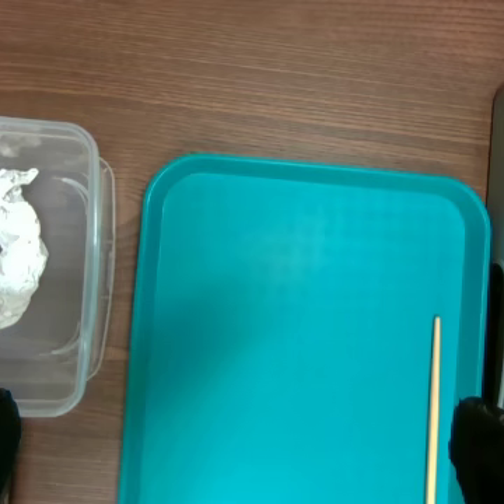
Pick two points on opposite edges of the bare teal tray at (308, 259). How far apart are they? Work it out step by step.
Real span ~ 30.5 cm
Edge pixels: (133, 326), (482, 353)
Span in pixels = sqrt((482 - 133)**2 + (353 - 326)**2) = 350 px
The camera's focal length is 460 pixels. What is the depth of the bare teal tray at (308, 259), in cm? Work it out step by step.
Distance = focal length * real span / span in pixels = 460 * 30.5 / 350 = 40.1 cm
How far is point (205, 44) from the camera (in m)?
0.40
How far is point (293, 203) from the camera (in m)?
0.40
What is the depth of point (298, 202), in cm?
40.1
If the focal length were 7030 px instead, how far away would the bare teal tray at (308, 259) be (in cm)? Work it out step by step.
Distance = focal length * real span / span in pixels = 7030 * 30.5 / 350 = 612.6 cm
